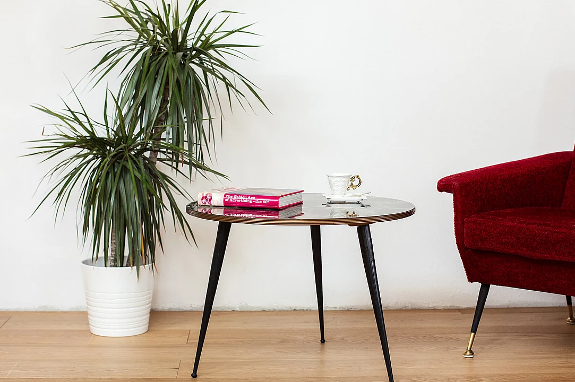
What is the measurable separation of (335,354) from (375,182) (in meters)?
0.92

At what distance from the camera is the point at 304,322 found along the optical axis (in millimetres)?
2549

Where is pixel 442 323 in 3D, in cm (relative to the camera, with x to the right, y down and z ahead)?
(64, 55, 253)

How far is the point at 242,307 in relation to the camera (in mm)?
2754

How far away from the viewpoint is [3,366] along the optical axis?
6.66 ft

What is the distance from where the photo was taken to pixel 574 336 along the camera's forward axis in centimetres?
233

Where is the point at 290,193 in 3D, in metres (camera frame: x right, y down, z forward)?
(0.01, 0.01, 1.91)

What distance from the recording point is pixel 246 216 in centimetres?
171

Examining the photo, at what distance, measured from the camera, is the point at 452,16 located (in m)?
2.73

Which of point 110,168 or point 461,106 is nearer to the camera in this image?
point 110,168

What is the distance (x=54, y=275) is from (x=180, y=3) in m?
1.33

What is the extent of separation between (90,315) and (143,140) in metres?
0.73

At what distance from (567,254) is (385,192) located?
1.01m

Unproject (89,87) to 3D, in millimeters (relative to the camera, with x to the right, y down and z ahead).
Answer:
(-869, -453, 2678)

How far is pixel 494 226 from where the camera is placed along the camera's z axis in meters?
2.00

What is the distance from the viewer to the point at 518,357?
6.88 feet

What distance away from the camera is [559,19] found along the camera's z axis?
2743 millimetres

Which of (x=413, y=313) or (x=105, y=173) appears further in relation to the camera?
(x=413, y=313)

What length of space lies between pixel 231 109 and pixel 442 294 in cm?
128

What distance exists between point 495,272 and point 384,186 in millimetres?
832

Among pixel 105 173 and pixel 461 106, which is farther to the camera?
pixel 461 106
